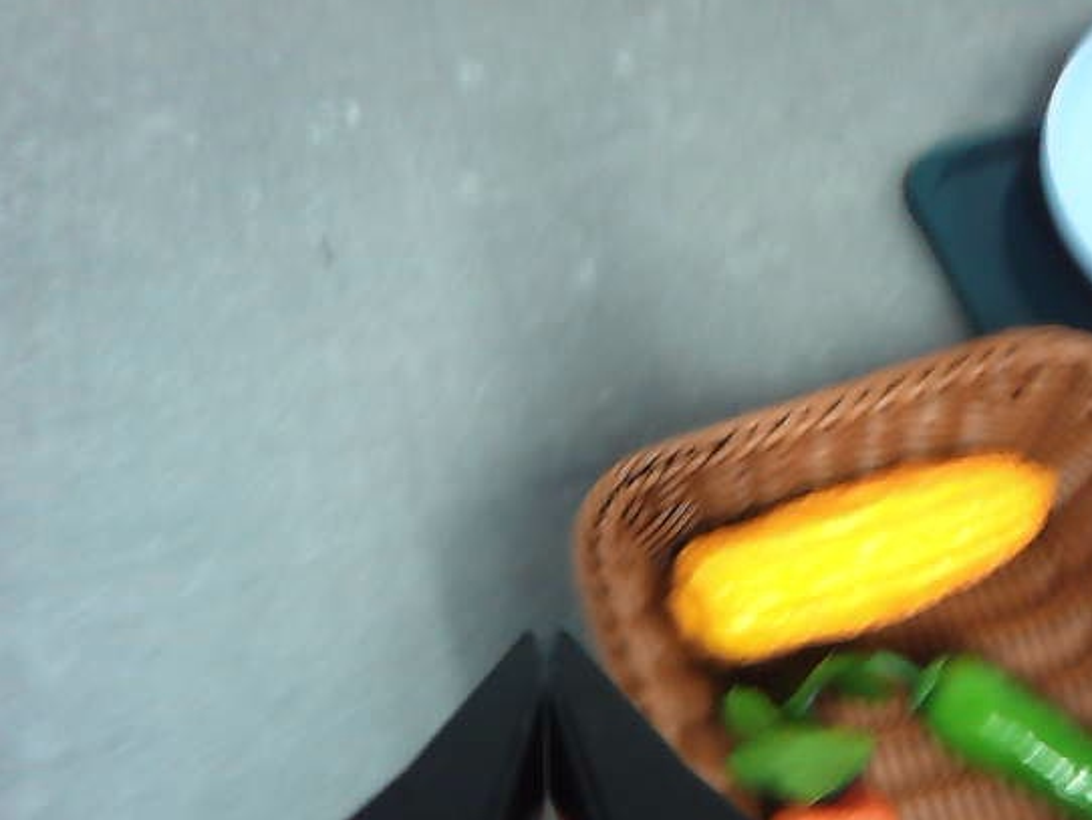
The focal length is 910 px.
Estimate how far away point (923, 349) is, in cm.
39.1
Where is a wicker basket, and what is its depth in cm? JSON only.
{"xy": [1080, 615], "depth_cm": 32.8}
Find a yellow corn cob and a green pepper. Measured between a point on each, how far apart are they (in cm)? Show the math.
Yellow corn cob: at (851, 557), depth ≈ 29.7 cm
Green pepper: at (978, 708), depth ≈ 28.8 cm
Difference across the image ≈ 5.9 cm
Depth difference = 29.7 - 28.8 = 0.9 cm
Distance = sqrt(difference across the image^2 + depth difference^2) = sqrt(5.9^2 + 0.9^2) = 6.0 cm
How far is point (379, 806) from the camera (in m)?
0.082
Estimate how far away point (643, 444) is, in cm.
39.1
